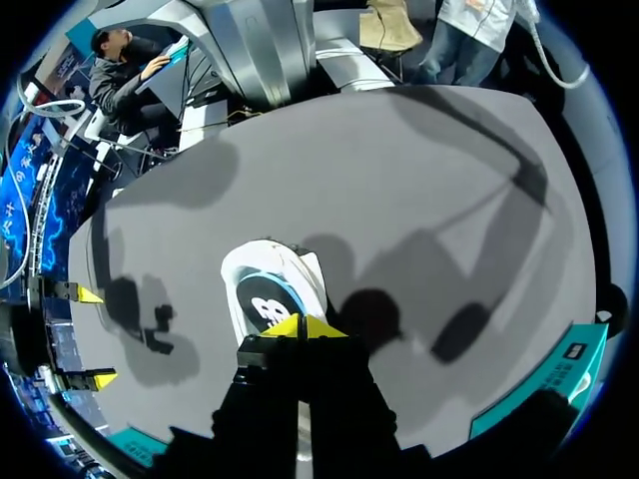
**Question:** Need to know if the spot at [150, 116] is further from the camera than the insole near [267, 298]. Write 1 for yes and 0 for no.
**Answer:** 1

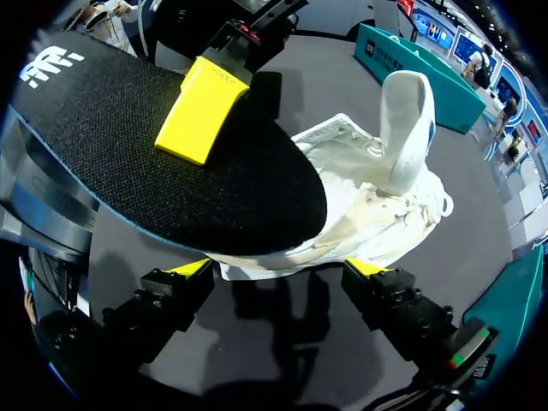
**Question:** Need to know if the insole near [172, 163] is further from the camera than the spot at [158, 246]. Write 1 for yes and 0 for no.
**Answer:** 0

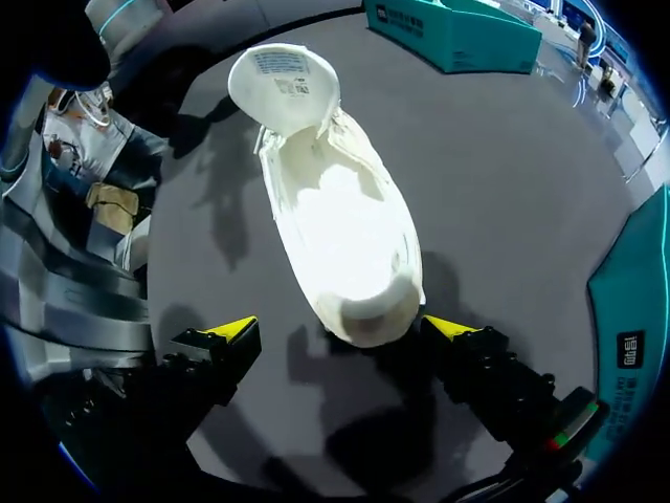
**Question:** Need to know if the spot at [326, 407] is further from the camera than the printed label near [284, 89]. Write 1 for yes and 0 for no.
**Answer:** 1

